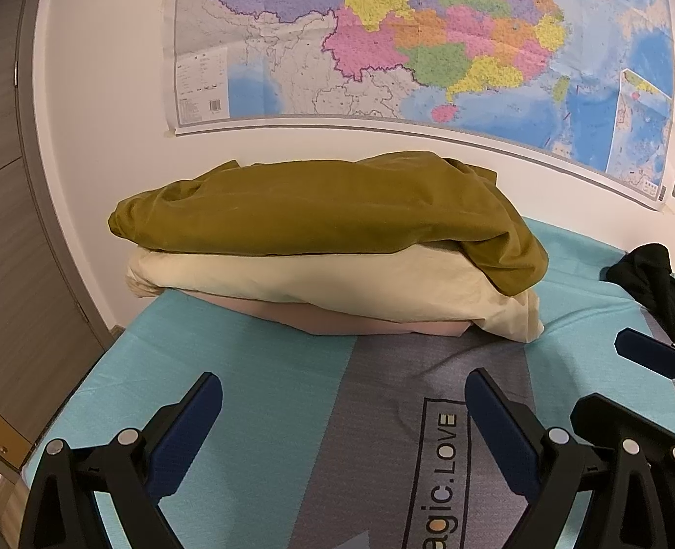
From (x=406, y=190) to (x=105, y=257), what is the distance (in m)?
1.084

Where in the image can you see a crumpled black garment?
[669,290]

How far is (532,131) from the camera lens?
1.096 ft

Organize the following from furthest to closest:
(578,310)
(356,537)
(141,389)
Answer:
(578,310), (141,389), (356,537)

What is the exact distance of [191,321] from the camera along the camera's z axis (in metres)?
0.264

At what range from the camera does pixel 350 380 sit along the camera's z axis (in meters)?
0.226

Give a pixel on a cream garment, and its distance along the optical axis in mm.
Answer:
[341, 285], 239 mm

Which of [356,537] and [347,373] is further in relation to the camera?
[347,373]

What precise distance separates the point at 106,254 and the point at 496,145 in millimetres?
1154

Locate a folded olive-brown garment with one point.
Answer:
(322,211)

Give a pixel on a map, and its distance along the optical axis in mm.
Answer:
[415,35], 302 mm

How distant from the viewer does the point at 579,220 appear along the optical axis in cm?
38.4

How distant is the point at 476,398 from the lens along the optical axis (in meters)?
0.095

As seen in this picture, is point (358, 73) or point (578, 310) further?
point (358, 73)

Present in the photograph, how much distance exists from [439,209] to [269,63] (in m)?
0.368

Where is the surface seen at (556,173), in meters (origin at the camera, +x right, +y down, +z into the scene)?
(0.340, -0.161, 0.362)

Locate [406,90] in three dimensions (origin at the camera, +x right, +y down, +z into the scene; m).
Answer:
(0.096, -0.258, 0.360)

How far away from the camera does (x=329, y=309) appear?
0.798 ft

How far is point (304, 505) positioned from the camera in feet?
0.469

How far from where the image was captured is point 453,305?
0.230 metres

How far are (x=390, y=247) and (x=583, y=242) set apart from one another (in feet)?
1.310
